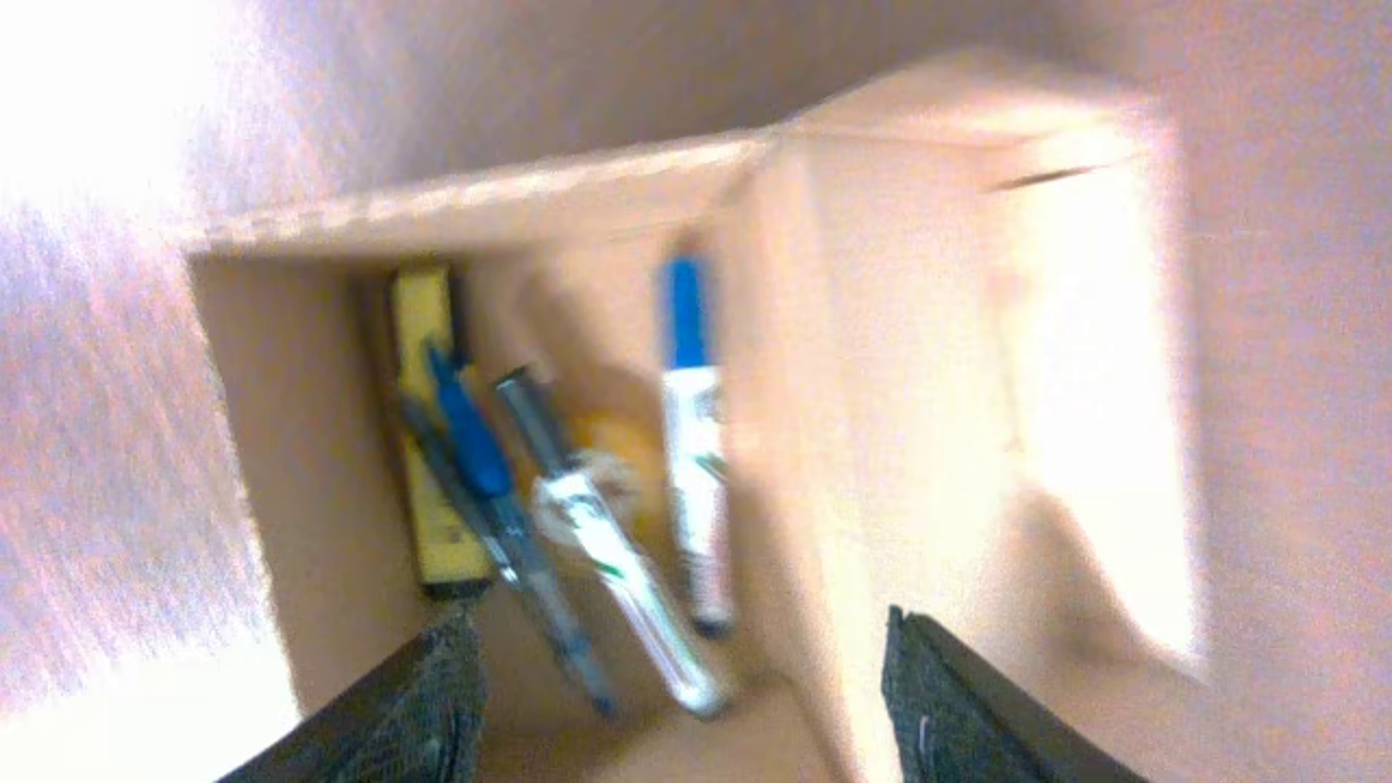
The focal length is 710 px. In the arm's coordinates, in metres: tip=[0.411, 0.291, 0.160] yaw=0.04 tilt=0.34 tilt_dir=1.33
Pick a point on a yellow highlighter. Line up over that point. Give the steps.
Yellow highlighter: at (451, 564)
Spot straight below the gripper: (646, 435)
Gap right in the image ≈ -0.070 m
Gap up in the image ≈ -0.042 m
Image right, in the arm's axes = (cos(yaw), sin(yaw)) = (cos(0.04), sin(0.04)) = (0.999, 0.040)
Image up, in the arm's axes = (-sin(yaw), cos(yaw)) = (-0.040, 0.999)
Move = gap right × image right + gap up × image up = -0.070 × (0.999, 0.040) + (-0.042) × (-0.040, 0.999) = (-0.068, -0.045) m
Target = tip + move = (0.411, 0.291) + (-0.068, -0.045) = (0.343, 0.246) m
Length of the move = √((-0.068)² + (-0.045)²) = 0.082 m
Lined up before the move (within 0.02 m)? 0.082 ≥ 0.02, so no
